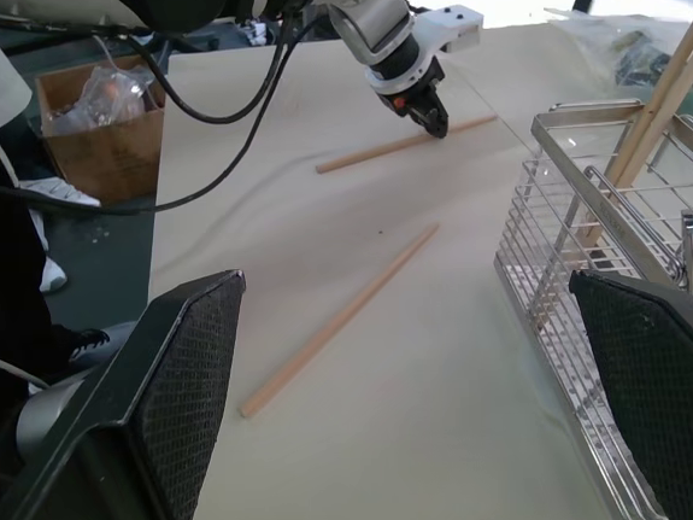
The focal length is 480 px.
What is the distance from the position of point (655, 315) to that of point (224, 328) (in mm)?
72

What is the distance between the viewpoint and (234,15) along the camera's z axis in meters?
0.305

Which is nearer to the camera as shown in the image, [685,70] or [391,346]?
[685,70]

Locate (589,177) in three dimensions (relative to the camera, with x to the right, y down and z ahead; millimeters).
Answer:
(138, -47, 271)

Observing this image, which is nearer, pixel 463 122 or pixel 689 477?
pixel 689 477

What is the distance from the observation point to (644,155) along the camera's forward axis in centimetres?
27.7

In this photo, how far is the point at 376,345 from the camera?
33.3 cm

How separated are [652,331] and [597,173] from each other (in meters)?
0.207

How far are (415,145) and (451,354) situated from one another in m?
0.271

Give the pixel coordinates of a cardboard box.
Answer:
(87, 121)

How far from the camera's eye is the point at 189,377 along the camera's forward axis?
0.233 ft

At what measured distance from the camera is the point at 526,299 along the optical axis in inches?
13.98

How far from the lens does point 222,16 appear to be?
303 millimetres

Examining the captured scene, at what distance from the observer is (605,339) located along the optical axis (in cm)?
9.0

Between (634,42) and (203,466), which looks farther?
(634,42)

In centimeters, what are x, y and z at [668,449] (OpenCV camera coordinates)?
(4.8, 2.8, 7.2)

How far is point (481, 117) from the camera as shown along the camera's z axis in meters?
0.569
